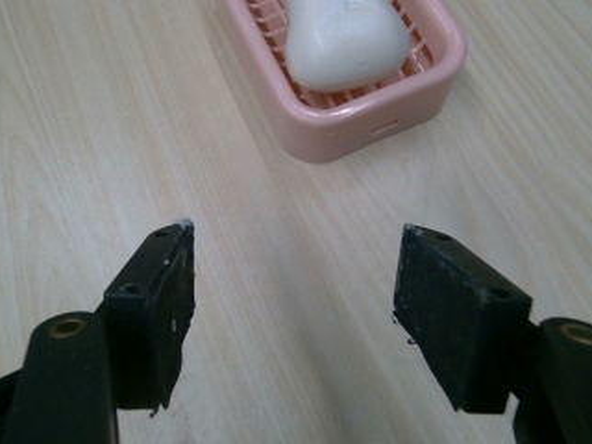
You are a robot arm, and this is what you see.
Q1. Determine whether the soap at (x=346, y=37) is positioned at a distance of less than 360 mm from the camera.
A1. Yes

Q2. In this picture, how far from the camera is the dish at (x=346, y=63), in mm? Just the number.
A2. 162

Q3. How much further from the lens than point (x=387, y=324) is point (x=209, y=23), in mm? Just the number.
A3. 43

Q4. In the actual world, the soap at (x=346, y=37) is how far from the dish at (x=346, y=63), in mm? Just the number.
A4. 10

